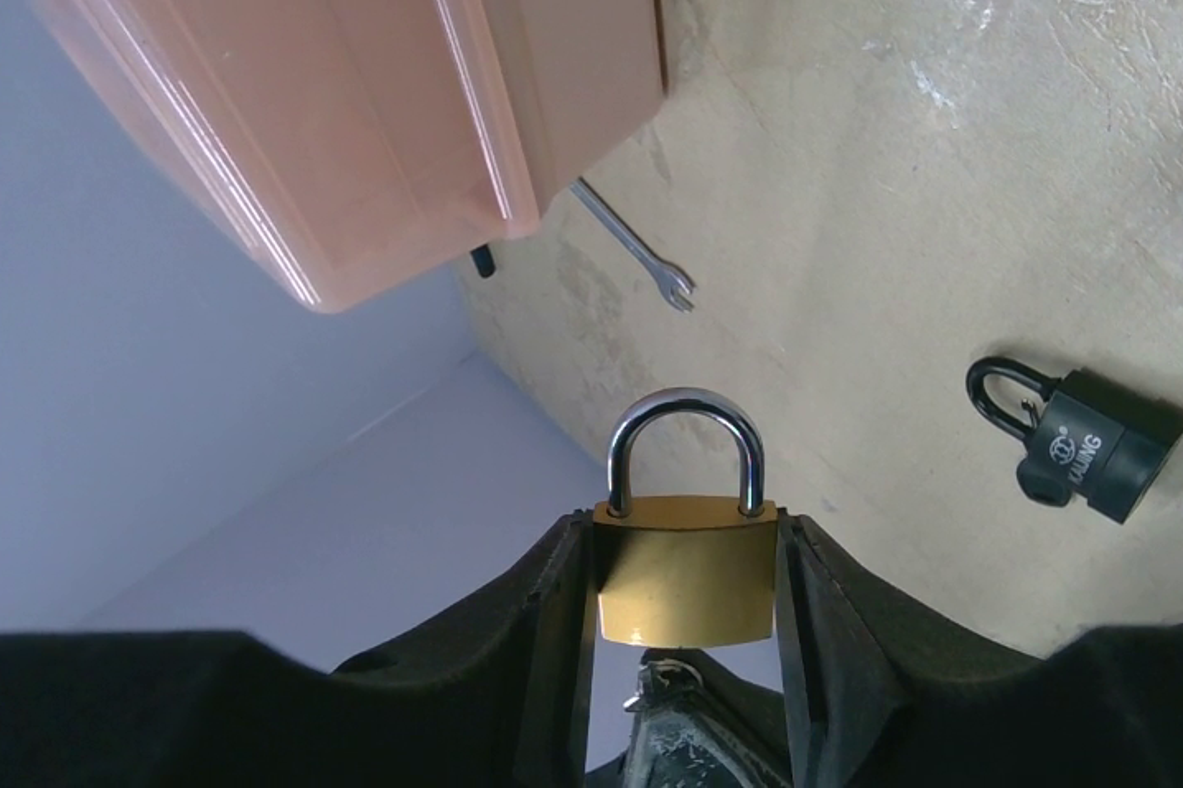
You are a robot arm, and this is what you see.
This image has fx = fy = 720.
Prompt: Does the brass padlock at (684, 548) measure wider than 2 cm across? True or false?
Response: True.

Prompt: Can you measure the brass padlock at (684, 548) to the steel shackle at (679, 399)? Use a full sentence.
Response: The brass padlock at (684, 548) and the steel shackle at (679, 399) sit about 2.9 cm from each other.

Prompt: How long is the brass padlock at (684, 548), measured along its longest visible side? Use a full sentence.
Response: At full length, the brass padlock at (684, 548) measures close to 5.4 cm.

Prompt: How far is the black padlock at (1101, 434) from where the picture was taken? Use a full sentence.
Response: The black padlock at (1101, 434) appears at a camera distance of 28.5 cm.

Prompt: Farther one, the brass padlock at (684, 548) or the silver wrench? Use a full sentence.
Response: Comparing the brass padlock at (684, 548) with the silver wrench, the object at greater depth is the silver wrench.

